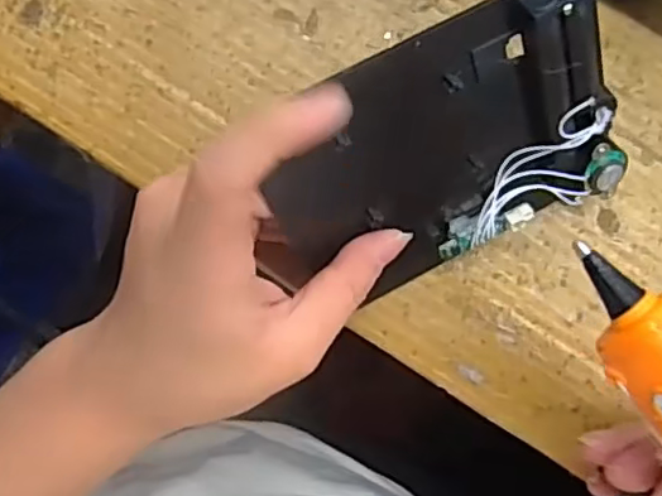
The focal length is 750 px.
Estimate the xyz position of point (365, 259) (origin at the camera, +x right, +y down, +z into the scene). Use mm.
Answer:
(14, 3, 283)

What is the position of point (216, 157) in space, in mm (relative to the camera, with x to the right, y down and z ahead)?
(-31, -26, 212)

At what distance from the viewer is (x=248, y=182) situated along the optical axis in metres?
0.216

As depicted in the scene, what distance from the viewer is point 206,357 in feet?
0.839

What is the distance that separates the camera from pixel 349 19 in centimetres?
31.9

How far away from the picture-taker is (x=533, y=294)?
321mm

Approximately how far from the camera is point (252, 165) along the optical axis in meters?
0.214

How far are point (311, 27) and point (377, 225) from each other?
0.324 ft

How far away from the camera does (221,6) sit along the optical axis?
1.051 feet

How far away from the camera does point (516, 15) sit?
24.0cm

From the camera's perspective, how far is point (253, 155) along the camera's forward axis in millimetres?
213

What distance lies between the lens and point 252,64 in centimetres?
32.0

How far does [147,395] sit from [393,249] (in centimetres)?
9.8

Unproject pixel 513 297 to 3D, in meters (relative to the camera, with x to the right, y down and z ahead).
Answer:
(0.079, 0.020, 0.320)
